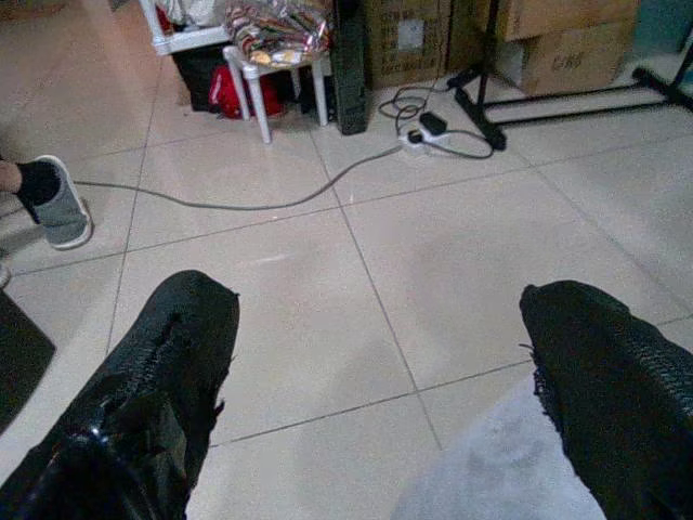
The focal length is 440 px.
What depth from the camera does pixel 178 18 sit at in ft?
4.76

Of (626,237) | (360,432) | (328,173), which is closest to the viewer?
(360,432)

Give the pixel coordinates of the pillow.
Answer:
[510, 477]

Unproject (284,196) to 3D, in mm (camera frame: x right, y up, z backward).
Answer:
(-170, 158, -1179)

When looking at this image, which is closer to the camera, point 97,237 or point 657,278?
point 657,278

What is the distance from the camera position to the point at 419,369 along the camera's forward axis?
2.598 ft

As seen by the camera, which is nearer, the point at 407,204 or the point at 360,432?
the point at 360,432

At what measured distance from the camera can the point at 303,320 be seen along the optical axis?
0.89 m

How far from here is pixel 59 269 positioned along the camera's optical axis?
3.517ft

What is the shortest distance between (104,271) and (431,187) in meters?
0.83

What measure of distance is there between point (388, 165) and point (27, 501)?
118.1 cm

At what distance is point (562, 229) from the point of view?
100.1 cm

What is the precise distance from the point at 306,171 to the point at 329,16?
424 millimetres

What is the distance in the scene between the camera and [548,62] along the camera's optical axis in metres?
1.38

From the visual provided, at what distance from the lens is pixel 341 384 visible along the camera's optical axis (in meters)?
0.79

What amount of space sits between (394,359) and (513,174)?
63.5 centimetres

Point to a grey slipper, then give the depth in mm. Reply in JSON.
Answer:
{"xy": [54, 211], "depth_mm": 1093}

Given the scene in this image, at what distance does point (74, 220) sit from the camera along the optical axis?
1.13 m

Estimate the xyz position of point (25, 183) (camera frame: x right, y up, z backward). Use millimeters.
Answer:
(-792, 177, -1079)
